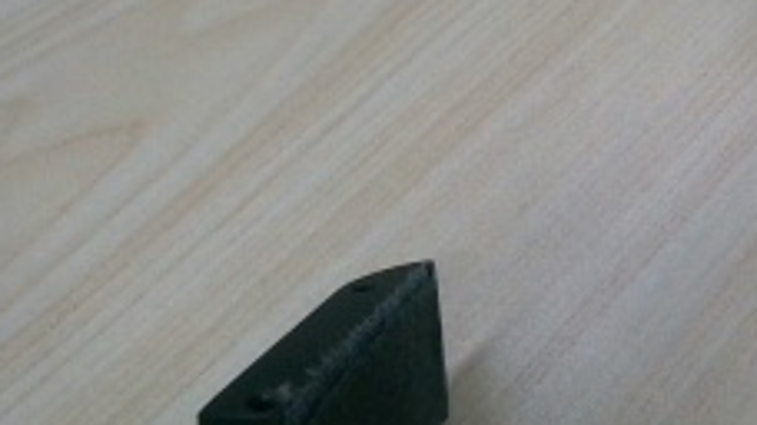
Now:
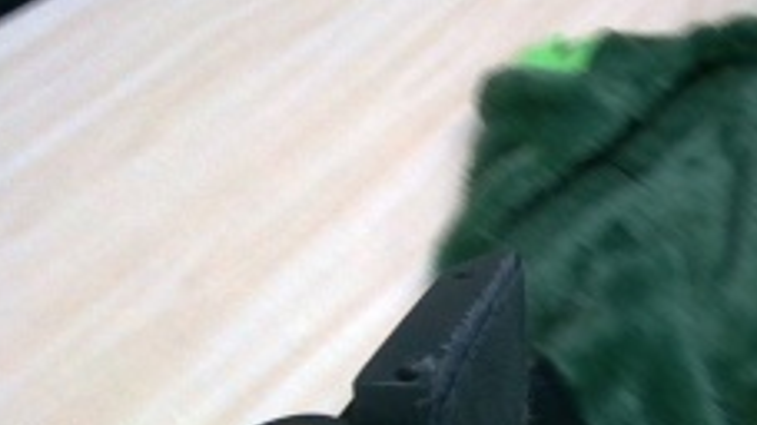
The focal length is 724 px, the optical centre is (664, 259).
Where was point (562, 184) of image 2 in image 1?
out of view
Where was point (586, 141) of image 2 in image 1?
out of view
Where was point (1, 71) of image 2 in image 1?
out of view
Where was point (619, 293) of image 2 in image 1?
out of view
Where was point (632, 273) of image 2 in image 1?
out of view
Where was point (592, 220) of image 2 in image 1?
out of view
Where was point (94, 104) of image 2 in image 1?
out of view
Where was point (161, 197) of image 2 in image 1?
out of view
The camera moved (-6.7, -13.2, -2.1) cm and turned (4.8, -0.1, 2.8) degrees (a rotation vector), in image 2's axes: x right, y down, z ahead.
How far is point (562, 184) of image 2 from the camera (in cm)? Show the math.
Match in image 1: out of view, so can't triangulate
Depth ≈ 21.3 cm
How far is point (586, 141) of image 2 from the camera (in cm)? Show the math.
Match in image 1: out of view, so can't triangulate
Depth ≈ 21.4 cm
